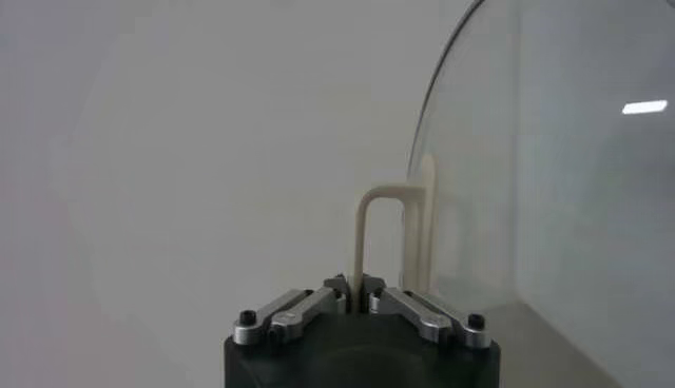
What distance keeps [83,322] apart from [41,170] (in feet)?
0.843

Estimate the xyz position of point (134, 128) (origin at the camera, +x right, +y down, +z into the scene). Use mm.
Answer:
(-321, -113, 546)

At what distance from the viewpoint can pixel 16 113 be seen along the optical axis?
1.822ft

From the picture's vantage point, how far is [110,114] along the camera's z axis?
1.805 feet

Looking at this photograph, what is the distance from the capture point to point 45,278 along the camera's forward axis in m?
0.570

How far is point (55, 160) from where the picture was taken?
21.85 inches

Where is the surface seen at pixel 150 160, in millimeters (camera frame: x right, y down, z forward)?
(-294, -61, 543)

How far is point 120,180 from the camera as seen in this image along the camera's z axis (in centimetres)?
55.0

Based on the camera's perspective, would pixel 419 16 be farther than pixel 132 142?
No

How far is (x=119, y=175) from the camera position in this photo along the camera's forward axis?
1.810ft

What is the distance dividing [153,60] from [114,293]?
37.6cm

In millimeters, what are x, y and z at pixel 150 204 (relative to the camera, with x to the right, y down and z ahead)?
(-293, 7, 542)

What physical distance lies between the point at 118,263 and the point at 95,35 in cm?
35.9

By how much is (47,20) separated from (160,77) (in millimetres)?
198

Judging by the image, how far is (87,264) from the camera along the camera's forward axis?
1.841ft

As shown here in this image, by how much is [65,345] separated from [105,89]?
0.428m

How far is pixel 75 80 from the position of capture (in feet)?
1.804

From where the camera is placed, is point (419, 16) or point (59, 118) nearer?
point (419, 16)

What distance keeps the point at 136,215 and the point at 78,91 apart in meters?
0.221

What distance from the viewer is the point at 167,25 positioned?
0.530 m

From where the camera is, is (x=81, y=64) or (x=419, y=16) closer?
(x=419, y=16)
